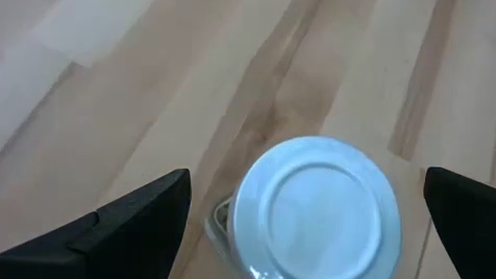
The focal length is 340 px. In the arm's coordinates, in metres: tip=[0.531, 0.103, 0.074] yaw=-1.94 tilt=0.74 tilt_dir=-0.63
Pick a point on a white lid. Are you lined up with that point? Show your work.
White lid: at (318, 219)
Where the gripper would land if lowered straight down: (309, 181)
Offset right in the image ≈ -0.005 m (as if seen from straight overhead; perspective puts the point's pixel right of the landing spot)
Offset up in the image ≈ -0.014 m
Image right, in the arm's axes = (cos(yaw), sin(yaw)) = (cos(-1.94), sin(-1.94)) = (-0.361, -0.933)
Image up, in the arm's axes = (-sin(yaw), cos(yaw)) = (0.933, -0.361)
Move = offset right · image right + offset up · image up = -0.005 · (-0.361, -0.933) + (-0.014) · (0.933, -0.361) = (-0.011, 0.010) m
Target = tip + move = (0.531, 0.103) + (-0.011, 0.010) = (0.520, 0.113) m
Length of the move = √((-0.011)² + 0.010²) = 0.015 m
Lined up (within 0.02 m)? 0.015 < 0.02, so yes
